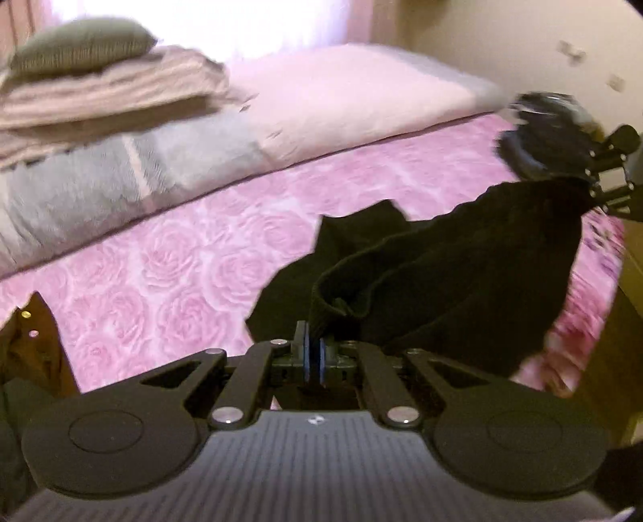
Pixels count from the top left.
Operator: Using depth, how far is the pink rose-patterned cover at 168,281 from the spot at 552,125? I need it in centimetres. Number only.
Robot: 102.3
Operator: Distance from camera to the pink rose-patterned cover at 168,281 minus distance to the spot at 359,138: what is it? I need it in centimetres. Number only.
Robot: -24.5
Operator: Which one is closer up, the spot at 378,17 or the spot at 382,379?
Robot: spot at 382,379
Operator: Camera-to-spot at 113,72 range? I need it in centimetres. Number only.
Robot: 47.9
